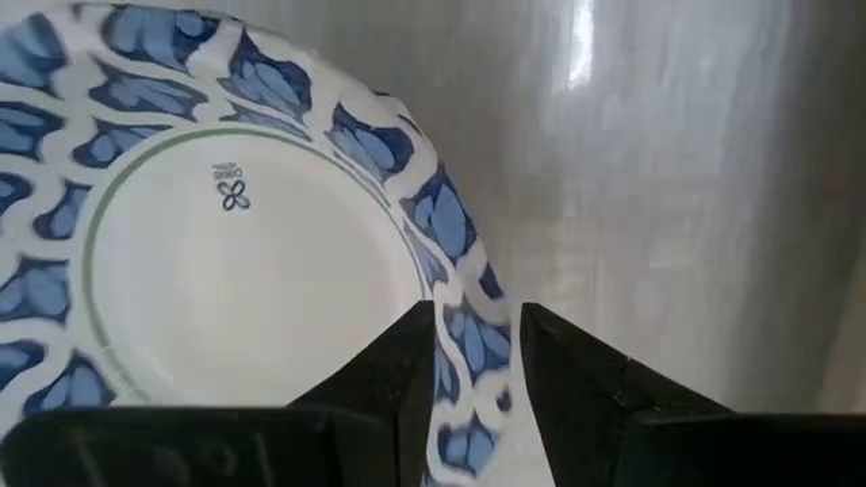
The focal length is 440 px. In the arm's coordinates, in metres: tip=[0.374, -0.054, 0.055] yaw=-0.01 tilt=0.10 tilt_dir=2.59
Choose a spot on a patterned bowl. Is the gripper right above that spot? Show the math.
Patterned bowl: at (230, 200)
Spot straight below the gripper: (477, 319)
Error right in the picture ≈ -0.072 m
Error up in the picture ≈ 0.024 m
Picture right, in the arm's axes = (cos(yaw), sin(yaw)) = (cos(-0.01), sin(-0.01)) = (1.000, -0.010)
Picture up, in the arm's axes = (-sin(yaw), cos(yaw)) = (0.010, 1.000)
Move = error right × picture right + error up × picture up = -0.072 × (1.000, -0.010) + 0.024 × (0.010, 1.000) = (-0.072, 0.025) m
New position = tip + move = (0.374, -0.054) + (-0.072, 0.025) = (0.302, -0.029) m
Length of the move = √((-0.072)² + 0.025²) = 0.076 m
Lined up (within 0.02 m)? 0.076 ≥ 0.02, so no
